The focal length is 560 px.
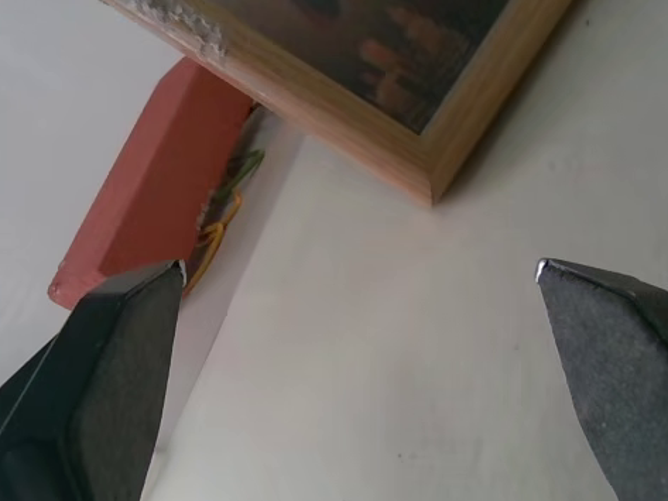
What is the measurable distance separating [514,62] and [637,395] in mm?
123

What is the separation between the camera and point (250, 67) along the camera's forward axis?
0.158m

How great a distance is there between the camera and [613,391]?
0.270ft

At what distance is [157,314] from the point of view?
8.6 cm

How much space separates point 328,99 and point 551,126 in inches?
2.48

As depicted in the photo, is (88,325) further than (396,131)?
No

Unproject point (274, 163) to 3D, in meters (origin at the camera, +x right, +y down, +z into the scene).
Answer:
(-0.038, -0.056, 0.353)

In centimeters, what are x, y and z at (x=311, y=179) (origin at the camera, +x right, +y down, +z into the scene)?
(-1.2, -3.6, 28.5)

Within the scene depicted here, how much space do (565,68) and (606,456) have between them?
0.118 meters

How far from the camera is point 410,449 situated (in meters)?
0.134

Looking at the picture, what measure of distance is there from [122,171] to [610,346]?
1.322 ft

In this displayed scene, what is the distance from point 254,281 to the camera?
10.81 inches

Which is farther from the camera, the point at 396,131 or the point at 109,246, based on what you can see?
the point at 109,246

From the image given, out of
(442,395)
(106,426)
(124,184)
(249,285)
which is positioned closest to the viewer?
(106,426)

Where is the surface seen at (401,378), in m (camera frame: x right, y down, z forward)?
(0.018, 0.034, 0.148)

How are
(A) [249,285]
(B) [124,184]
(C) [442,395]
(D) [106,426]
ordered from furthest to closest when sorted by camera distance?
(B) [124,184] > (A) [249,285] > (C) [442,395] > (D) [106,426]

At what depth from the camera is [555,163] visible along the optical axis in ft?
0.480

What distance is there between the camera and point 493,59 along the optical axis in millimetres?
170

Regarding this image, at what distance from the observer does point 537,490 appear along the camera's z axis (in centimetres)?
10.3

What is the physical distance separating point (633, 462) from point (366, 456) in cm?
7.8

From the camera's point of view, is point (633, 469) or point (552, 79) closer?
point (633, 469)

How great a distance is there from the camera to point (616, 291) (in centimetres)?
8.2

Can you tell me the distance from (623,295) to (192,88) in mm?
378
